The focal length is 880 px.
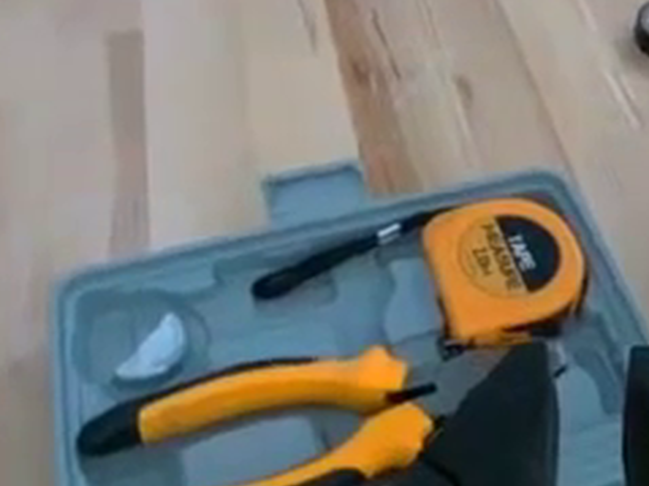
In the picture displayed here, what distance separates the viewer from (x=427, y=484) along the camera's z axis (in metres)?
0.070

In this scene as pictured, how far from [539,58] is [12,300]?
265 millimetres

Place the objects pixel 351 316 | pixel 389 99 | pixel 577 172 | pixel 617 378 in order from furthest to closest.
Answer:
pixel 389 99, pixel 577 172, pixel 351 316, pixel 617 378

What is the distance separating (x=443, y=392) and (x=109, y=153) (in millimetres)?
202

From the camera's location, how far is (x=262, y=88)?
1.471 ft

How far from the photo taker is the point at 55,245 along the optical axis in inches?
15.60

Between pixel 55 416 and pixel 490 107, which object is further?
pixel 490 107

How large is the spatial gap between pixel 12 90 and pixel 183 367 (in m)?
0.192

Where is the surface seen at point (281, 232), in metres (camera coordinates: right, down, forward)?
(-0.015, -0.004, 0.361)

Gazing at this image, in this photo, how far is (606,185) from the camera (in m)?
0.388

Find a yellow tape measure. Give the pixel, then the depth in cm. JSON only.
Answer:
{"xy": [509, 259], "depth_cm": 33.4}

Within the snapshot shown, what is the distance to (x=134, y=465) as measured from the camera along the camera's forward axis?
0.316 m

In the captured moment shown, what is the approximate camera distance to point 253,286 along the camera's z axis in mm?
358

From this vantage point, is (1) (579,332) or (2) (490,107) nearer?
(1) (579,332)

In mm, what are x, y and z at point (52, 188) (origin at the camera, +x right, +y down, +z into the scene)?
(-113, -23, 417)

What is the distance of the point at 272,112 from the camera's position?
1.432 ft

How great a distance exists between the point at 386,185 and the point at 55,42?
0.634 feet

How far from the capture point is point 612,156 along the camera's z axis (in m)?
0.400
